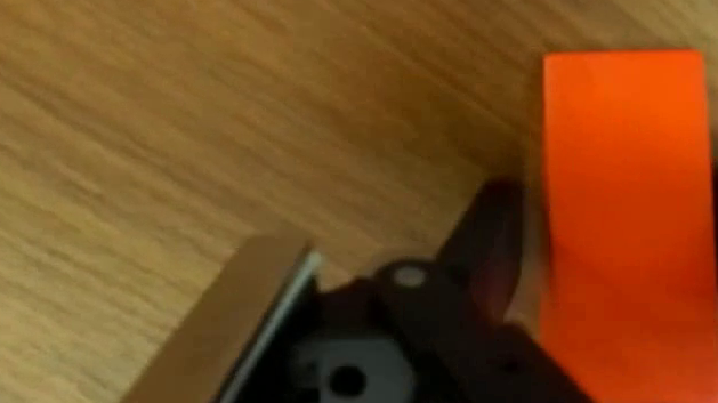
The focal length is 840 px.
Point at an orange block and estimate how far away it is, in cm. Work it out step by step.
Position in the image: (631, 175)
Opposite edges: (548, 233), (713, 228)
Apparent size = √((713 − 548)² + (233 − 228)²) = 165 px
Real size ≈ 3.0 cm
Distance = focal length × real size / apparent size = 840 × 3.0 / 165 = 15.3 cm
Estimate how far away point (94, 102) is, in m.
0.15
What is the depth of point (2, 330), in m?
0.17
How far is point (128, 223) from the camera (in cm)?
16.0
